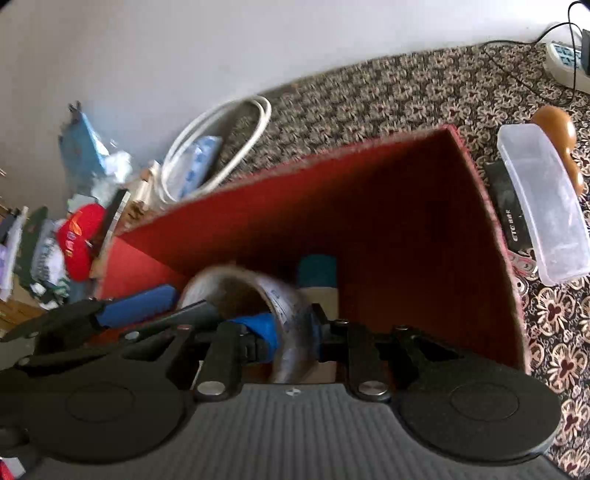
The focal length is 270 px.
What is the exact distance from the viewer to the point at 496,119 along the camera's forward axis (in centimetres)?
23.5

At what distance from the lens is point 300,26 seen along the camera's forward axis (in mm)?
354

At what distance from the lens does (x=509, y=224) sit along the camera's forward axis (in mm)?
173

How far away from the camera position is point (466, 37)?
0.296m

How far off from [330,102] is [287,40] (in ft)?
0.493

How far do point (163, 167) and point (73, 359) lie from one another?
0.510 m

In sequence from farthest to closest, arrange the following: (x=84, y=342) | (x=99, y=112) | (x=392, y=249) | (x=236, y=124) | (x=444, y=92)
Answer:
(x=99, y=112), (x=236, y=124), (x=444, y=92), (x=392, y=249), (x=84, y=342)

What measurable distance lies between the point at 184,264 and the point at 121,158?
0.543m

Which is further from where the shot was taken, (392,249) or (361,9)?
(361,9)

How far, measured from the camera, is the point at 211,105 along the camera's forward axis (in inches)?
20.42

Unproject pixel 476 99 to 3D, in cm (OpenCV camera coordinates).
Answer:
(23.1, -18.0, 25.9)

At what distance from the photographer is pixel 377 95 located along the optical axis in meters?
0.336

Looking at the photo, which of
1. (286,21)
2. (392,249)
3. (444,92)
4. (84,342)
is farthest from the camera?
(286,21)

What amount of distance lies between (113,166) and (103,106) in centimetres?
16.6

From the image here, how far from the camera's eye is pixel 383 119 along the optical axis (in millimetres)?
311

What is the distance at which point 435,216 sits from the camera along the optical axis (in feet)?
0.593

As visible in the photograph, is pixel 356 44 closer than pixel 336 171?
No

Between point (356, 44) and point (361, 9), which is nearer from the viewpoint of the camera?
point (361, 9)

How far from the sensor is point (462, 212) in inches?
5.05

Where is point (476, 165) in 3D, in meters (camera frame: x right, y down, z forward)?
(0.185, -0.076, 0.228)

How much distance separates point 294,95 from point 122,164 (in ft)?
1.646

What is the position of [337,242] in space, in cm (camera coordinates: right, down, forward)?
(3.6, 0.1, 22.7)

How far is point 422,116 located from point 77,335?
391 mm
